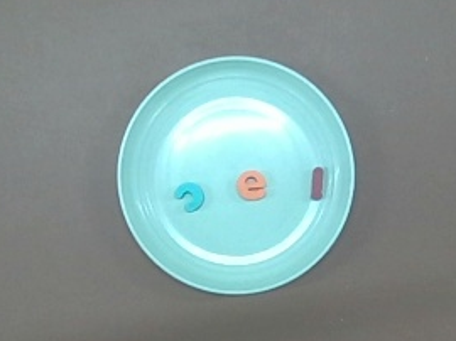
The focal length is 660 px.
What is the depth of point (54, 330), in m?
0.58
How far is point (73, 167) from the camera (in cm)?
56.6
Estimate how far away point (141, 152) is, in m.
0.55
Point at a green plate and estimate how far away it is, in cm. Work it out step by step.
Location: (227, 201)
Edges: (236, 58), (236, 294)
Size in the image = 294 - 58 = 236 px
Real size ≈ 19.7 cm
Distance = focal length × real size / size in the image = 660 × 19.7 / 236 = 55.1 cm
